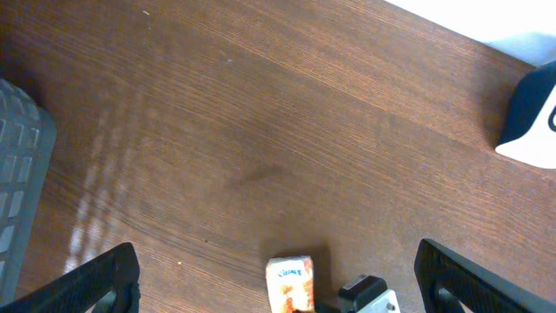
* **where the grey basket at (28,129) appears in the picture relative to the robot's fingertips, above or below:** above
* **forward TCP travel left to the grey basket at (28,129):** 20.4 cm
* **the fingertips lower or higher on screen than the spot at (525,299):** higher
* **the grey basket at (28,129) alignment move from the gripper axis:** left 26.2 cm / down 3.0 cm
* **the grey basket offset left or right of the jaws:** left 26.2 cm
